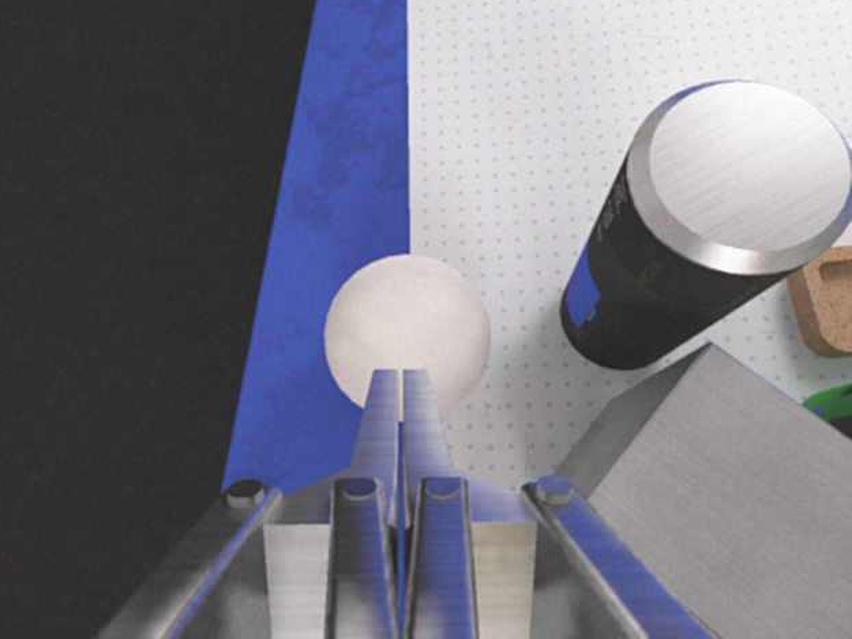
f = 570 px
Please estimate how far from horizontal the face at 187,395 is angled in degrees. 0°.
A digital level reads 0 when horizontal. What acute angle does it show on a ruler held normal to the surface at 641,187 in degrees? 45°.
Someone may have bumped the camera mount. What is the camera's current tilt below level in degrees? 74°.
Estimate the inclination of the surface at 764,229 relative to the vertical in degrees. 90°.
